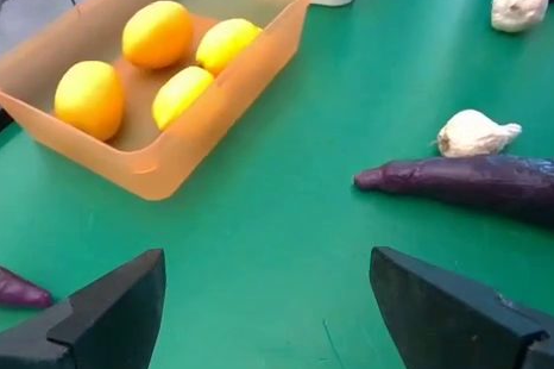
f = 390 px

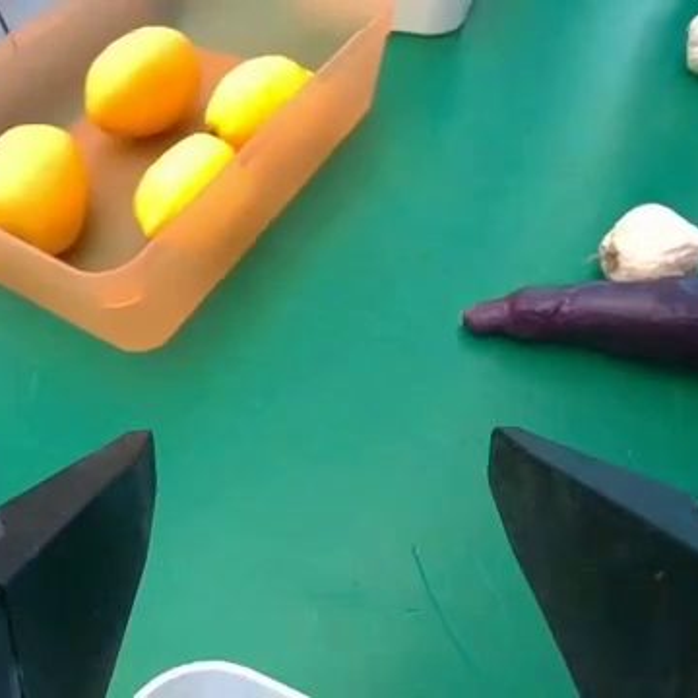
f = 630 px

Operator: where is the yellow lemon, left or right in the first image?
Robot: Left.
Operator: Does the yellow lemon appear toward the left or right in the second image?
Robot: Left.
